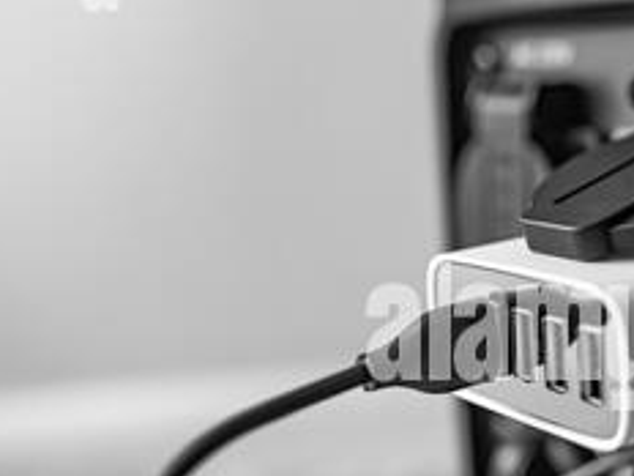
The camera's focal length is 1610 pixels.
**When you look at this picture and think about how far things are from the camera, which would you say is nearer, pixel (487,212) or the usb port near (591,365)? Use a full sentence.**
Measured from the camera, the closer of pixel (487,212) and the usb port near (591,365) is the usb port near (591,365).

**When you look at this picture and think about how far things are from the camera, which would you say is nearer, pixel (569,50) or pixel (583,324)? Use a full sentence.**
Measured from the camera, the closer of pixel (569,50) and pixel (583,324) is pixel (583,324).

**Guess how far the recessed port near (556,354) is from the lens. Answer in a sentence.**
The distance from the camera to the recessed port near (556,354) comes out to 0.267 metres.

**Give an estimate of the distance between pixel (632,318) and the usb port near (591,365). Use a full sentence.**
A straight line from pixel (632,318) to the usb port near (591,365) would be 0.011 metres long.

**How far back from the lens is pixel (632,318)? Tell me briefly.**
The range from the camera to pixel (632,318) is 0.258 metres.

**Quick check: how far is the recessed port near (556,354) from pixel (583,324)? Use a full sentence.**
Measured in 3D, the distance from the recessed port near (556,354) to pixel (583,324) is 0.008 metres.

